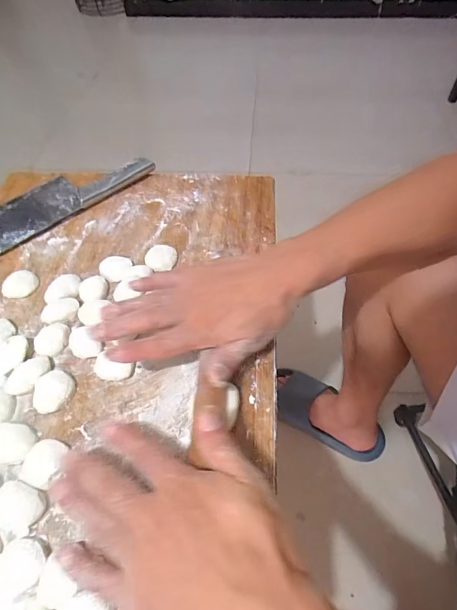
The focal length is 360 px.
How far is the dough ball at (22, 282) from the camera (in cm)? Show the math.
Endpoints: (1, 284), (39, 284)
Actual span ≈ 4.2 cm
Span in pixels = 39 - 1 = 38 px
Distance = focal length × actual span / span in pixels = 360 × 4.2 / 38 = 39.8 cm
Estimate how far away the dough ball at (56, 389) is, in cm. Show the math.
Endpoints: (53, 369), (53, 412)
Actual span ≈ 3.9 cm
Span in pixels = 412 - 369 = 43 px
Distance = focal length × actual span / span in pixels = 360 × 3.9 / 43 = 32.7 cm
